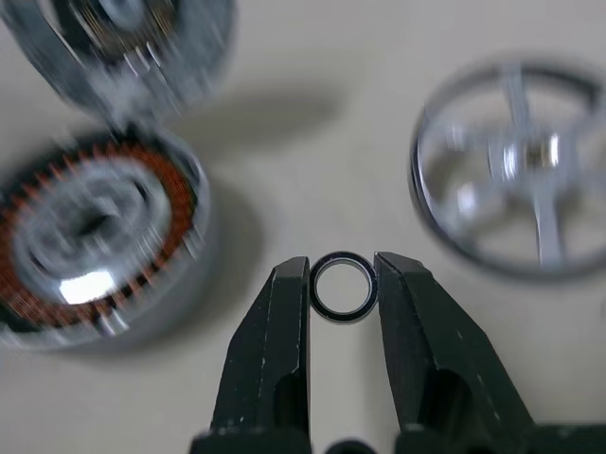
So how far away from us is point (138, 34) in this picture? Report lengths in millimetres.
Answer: ~139 mm
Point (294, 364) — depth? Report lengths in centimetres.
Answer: ~6.1 cm
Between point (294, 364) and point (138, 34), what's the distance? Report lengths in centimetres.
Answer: ~13.8 cm
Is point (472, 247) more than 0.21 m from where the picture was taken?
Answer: No
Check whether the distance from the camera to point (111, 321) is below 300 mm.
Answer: Yes
